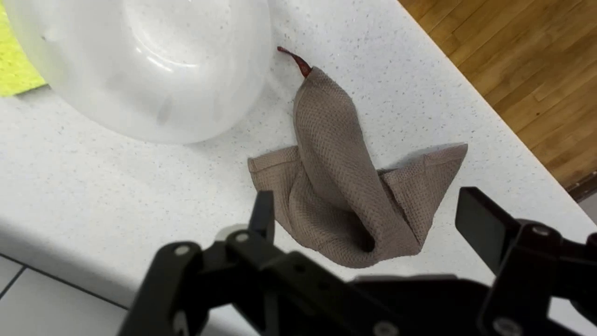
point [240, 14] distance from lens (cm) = 33.5
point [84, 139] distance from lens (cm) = 41.6
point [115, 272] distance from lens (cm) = 55.0
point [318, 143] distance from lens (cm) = 34.2
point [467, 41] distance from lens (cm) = 120.1
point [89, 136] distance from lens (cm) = 41.4
